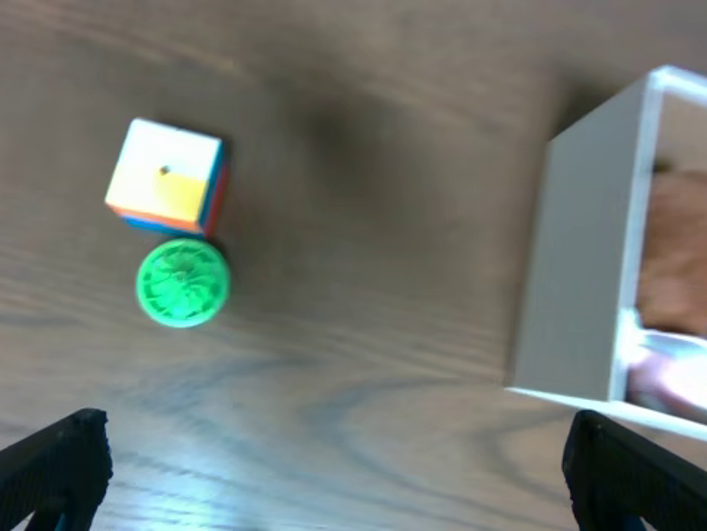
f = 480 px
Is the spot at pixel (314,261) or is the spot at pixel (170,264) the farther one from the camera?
the spot at pixel (314,261)
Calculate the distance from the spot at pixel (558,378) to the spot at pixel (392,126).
197 mm
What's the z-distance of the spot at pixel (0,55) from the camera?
298 mm
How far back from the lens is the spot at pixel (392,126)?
343 mm
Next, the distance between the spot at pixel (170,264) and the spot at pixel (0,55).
186 mm
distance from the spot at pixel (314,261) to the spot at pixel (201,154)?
99 mm
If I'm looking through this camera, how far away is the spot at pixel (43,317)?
277 mm
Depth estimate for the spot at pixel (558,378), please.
274 mm
